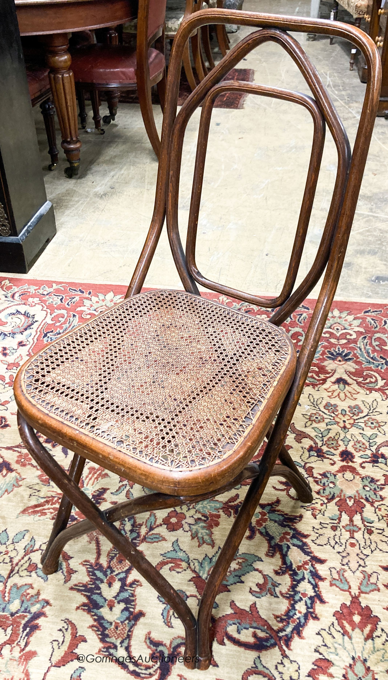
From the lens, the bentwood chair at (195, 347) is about 1.40 m away.
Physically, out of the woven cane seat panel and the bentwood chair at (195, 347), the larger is the bentwood chair.
